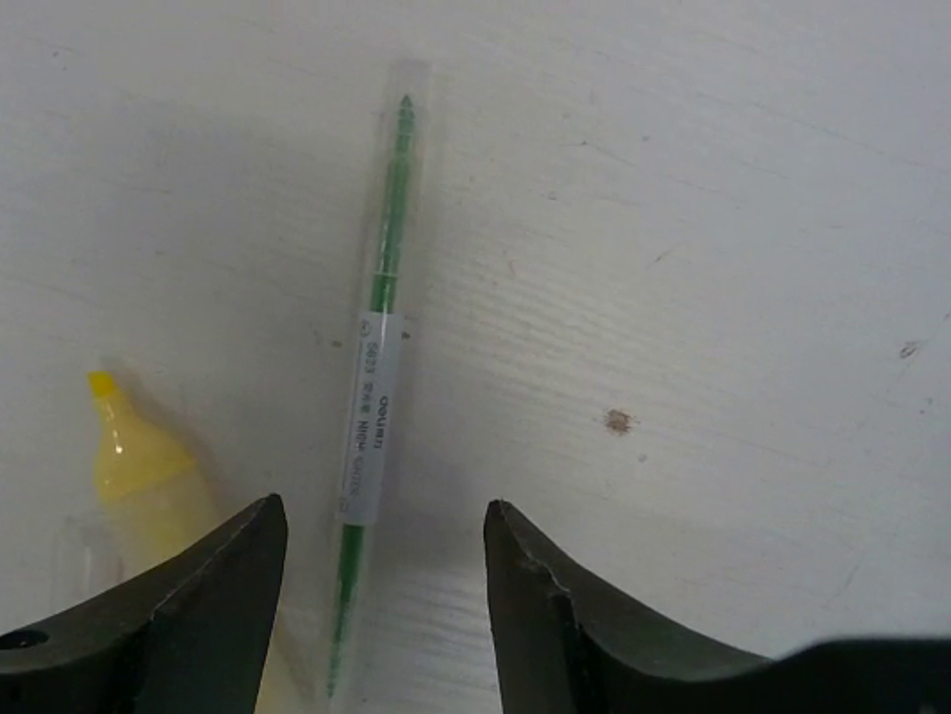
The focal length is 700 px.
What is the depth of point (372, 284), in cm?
15.7
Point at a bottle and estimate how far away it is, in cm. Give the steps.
Position in the image: (152, 489)
Edge pixels: (94, 480), (186, 450)
Apparent span = √((186 - 94)² + (480 - 450)²) = 97 px
Actual span ≈ 2.1 cm
Distance = focal length · actual span / apparent span = 700 · 2.1 / 97 = 15.2 cm
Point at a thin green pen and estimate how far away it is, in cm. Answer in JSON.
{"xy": [402, 161], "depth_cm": 15.3}
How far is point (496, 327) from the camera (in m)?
0.16
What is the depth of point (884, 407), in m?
0.17
